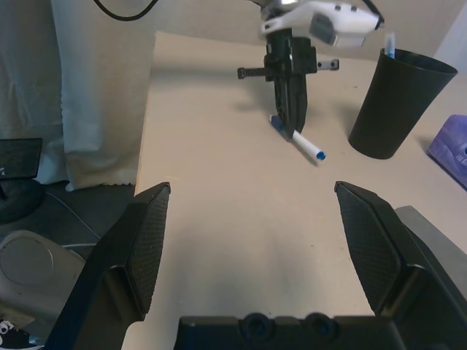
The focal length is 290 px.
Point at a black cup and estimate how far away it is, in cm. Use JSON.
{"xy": [409, 80], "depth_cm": 29.3}
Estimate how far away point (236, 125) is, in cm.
37.7
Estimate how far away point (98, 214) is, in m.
1.031
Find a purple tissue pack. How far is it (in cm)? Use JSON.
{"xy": [448, 147], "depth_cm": 35.9}
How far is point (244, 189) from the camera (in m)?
0.286
